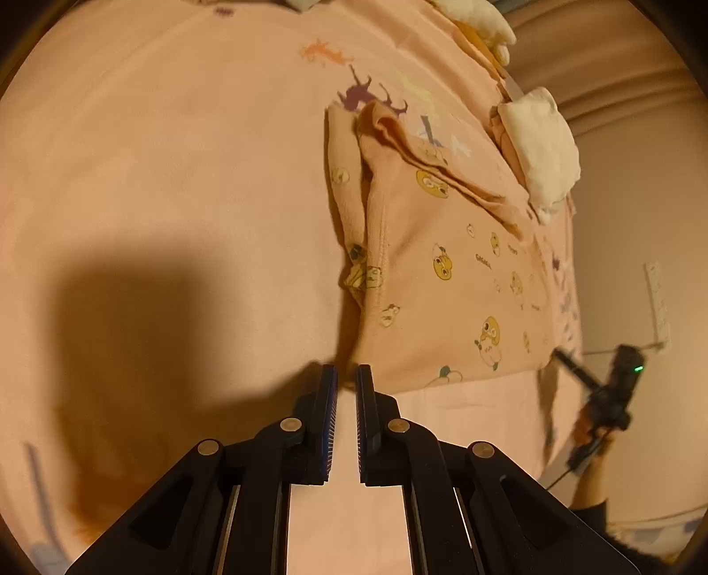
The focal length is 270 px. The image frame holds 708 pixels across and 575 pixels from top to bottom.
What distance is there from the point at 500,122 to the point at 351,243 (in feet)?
1.766

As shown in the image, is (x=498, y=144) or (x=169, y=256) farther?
(x=498, y=144)

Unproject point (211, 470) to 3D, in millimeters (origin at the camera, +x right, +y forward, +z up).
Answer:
(-36, 53, -43)

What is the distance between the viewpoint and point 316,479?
0.202 ft

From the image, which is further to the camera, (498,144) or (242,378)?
(498,144)

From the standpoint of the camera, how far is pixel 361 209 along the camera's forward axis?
0.465 feet

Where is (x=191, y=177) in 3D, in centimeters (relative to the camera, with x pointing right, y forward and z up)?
(-6.9, 9.2, 5.3)

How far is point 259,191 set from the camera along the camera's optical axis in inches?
4.36

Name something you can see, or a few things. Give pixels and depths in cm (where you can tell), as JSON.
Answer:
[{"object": "peach garment", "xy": [447, 283]}, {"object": "pink bedsheet", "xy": [177, 155], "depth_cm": 8.9}]

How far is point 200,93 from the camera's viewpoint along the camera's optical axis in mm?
97

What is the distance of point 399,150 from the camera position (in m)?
0.176

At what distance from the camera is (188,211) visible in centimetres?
8.9

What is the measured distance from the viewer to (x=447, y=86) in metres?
0.345

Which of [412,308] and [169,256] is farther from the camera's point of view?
[412,308]

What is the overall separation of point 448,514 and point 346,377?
84 mm

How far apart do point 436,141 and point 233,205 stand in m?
0.221

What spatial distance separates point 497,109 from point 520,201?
0.719 ft

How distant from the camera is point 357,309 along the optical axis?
0.439ft
